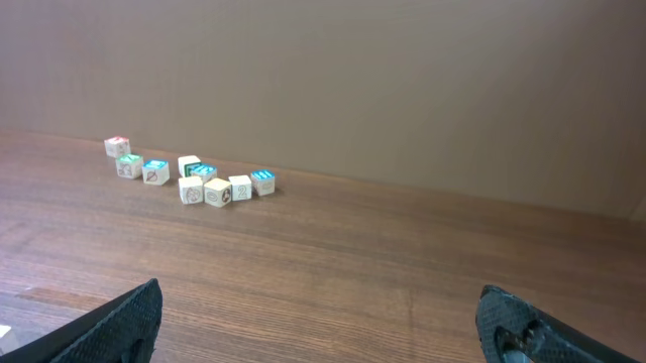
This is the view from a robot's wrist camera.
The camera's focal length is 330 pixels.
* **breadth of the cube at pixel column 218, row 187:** 38 mm
